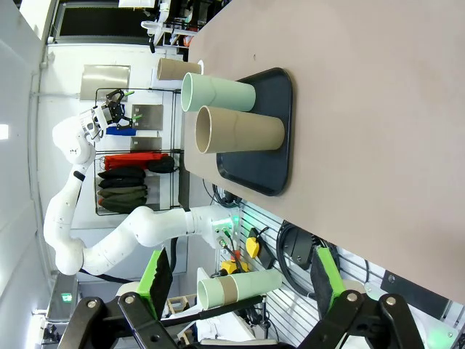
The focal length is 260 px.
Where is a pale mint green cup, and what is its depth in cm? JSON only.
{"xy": [202, 90], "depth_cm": 51.7}
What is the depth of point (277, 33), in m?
0.495
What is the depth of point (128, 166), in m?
3.842
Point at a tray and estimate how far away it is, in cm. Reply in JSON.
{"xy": [262, 171], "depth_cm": 57.9}
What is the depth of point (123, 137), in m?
3.977
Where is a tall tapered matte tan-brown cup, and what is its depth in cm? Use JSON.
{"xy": [223, 130], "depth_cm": 43.3}
